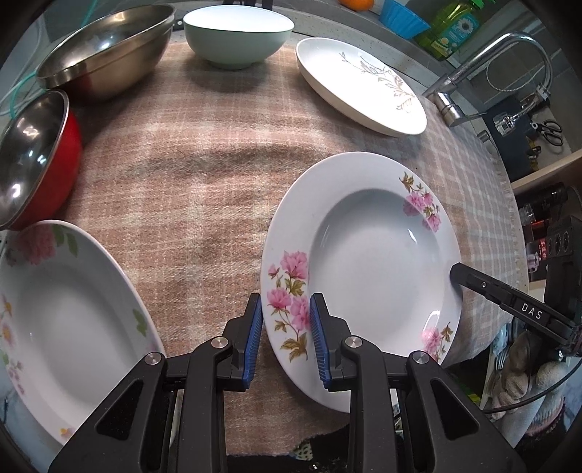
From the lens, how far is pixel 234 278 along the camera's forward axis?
0.142m

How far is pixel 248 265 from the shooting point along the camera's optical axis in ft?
0.482

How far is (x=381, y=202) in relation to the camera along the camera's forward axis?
0.170 m

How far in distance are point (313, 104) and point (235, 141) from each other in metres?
0.096

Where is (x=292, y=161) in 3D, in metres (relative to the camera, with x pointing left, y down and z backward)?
(-0.004, -0.064, -0.170)

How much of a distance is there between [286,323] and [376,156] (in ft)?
0.478

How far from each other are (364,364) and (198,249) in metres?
0.117

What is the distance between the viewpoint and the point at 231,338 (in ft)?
0.267

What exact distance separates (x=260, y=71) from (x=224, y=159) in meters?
0.126

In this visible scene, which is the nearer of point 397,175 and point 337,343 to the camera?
point 337,343

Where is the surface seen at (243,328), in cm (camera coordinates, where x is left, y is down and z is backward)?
(1.8, 3.7, -8.8)

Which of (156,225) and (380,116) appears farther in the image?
(380,116)

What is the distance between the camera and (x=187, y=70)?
162 mm

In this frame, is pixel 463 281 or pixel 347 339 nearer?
pixel 347 339

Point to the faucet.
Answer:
[471, 67]

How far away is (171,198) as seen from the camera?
139 mm

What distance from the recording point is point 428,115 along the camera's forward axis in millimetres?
277

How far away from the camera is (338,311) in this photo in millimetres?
151
